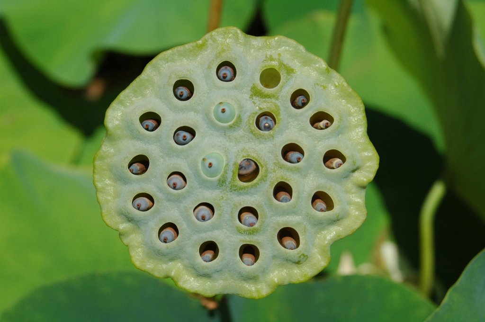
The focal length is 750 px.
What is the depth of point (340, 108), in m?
0.290
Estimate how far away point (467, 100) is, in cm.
36.4
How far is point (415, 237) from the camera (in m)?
0.472
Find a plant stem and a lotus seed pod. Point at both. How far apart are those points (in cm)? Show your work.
Plant stem: at (429, 235), depth ≈ 41.6 cm
Lotus seed pod: at (236, 165), depth ≈ 29.2 cm
Gap in the image plane ≈ 11.4 cm
Depth gap = 41.6 - 29.2 = 12.4 cm
Straight-line distance = sqrt(gap in the image plane^2 + depth gap^2) = sqrt(11.4^2 + 12.4^2) = 16.8 cm
